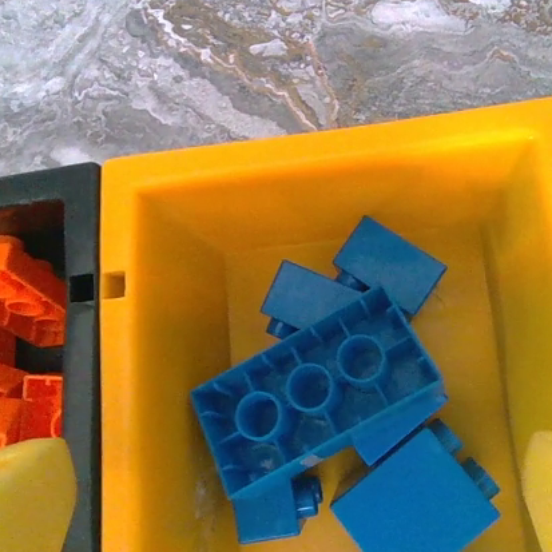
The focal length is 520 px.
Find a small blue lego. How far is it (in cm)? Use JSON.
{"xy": [274, 513], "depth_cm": 15.7}
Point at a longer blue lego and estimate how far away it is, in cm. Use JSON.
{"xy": [289, 406], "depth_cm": 14.4}
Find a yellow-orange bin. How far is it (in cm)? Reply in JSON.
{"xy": [483, 186], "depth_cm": 14.8}
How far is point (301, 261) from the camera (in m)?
0.20
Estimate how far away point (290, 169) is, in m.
0.13
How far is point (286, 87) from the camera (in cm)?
22.2
